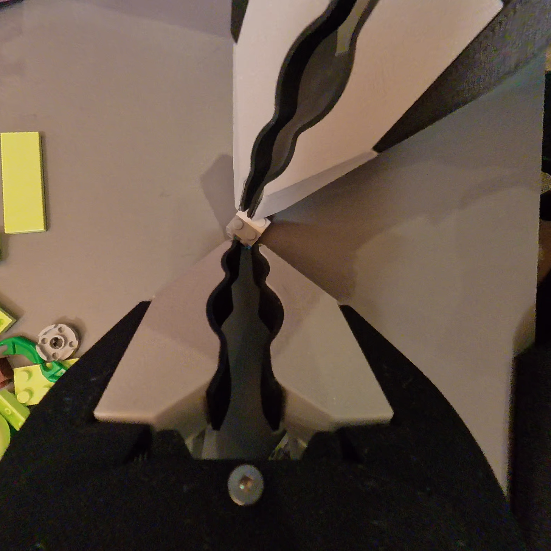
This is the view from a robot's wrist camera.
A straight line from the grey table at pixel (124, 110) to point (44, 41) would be 52 mm long.
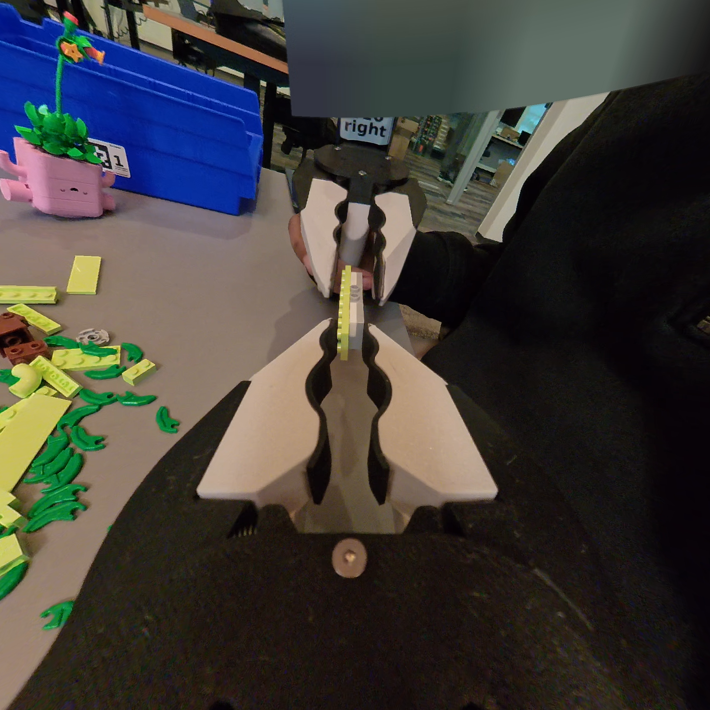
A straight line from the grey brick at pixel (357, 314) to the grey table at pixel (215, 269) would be 213 mm long.
